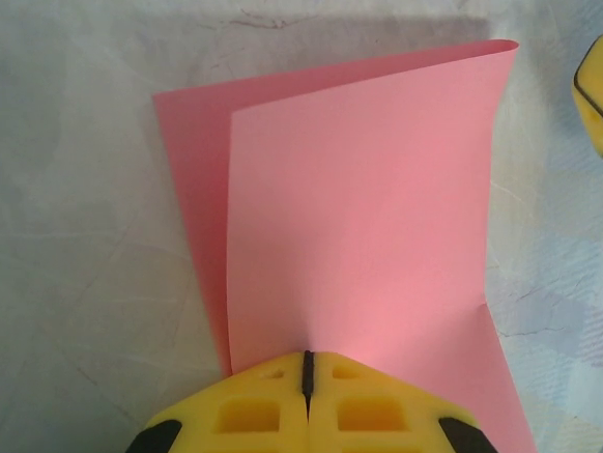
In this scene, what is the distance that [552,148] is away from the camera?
13.0 centimetres

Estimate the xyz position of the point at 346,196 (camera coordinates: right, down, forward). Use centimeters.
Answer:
(1.0, -0.7, 9.0)

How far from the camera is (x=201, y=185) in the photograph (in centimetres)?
7.2

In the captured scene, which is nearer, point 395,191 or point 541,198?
point 395,191

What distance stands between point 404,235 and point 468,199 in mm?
23

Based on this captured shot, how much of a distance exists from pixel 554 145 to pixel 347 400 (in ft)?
0.364

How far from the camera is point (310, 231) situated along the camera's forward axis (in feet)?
0.287

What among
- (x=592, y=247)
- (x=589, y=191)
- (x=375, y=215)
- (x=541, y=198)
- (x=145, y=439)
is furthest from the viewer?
(x=592, y=247)

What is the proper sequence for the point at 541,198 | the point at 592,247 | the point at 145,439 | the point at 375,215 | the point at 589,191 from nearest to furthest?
the point at 145,439 < the point at 375,215 < the point at 541,198 < the point at 589,191 < the point at 592,247

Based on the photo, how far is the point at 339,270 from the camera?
94 mm

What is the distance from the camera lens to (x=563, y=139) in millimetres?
133

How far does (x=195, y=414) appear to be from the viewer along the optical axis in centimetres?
6.5

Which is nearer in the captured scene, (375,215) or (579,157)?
(375,215)

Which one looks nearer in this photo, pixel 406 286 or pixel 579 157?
pixel 406 286

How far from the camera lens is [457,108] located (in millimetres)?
100

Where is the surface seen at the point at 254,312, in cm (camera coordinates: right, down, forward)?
(-1.0, 1.8, 8.4)

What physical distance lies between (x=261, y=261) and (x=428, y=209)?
4.8 cm

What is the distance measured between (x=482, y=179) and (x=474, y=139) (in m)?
0.012

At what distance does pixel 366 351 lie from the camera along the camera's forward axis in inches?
4.02

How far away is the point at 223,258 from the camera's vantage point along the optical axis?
80 millimetres

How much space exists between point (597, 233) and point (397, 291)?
12.9cm

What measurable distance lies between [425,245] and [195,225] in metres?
0.063

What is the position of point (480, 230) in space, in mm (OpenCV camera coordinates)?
(51, 1, 116)
